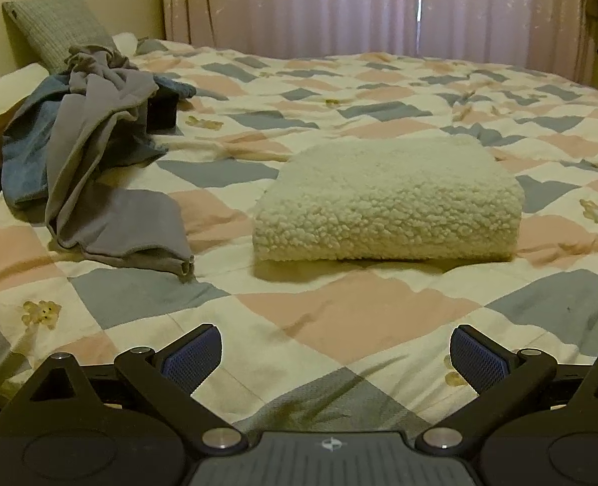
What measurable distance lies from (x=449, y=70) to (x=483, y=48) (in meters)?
0.918

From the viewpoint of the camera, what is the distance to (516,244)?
0.371 meters

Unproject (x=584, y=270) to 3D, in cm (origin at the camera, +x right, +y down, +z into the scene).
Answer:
(31.9, 3.1, 32.9)

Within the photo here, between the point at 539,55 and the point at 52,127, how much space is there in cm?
241.1

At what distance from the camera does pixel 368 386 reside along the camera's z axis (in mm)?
275

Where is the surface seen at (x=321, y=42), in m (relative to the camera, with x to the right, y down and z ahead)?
(0.110, -1.171, 1.962)

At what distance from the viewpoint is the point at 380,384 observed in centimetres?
27.4

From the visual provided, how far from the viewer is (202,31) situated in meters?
1.985

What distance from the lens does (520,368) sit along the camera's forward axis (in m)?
0.078

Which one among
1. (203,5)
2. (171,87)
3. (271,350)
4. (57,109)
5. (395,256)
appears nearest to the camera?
(271,350)

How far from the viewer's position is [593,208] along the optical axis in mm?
433

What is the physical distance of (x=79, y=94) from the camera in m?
0.485

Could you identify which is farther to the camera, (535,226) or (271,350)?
(535,226)

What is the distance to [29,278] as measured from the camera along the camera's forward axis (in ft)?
1.290

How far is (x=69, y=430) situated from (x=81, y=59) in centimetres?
68.0

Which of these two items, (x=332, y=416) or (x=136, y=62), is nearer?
(x=332, y=416)

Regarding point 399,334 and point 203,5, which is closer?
point 399,334

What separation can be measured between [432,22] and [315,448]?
226.3 cm

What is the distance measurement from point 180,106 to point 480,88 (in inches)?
36.41

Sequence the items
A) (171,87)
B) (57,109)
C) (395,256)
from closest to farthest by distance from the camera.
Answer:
(395,256) < (57,109) < (171,87)

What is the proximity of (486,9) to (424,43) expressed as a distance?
0.452 meters

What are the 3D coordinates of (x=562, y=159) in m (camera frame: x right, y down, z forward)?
(0.540, -0.175, 0.617)

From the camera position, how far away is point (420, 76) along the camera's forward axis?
1.150 metres
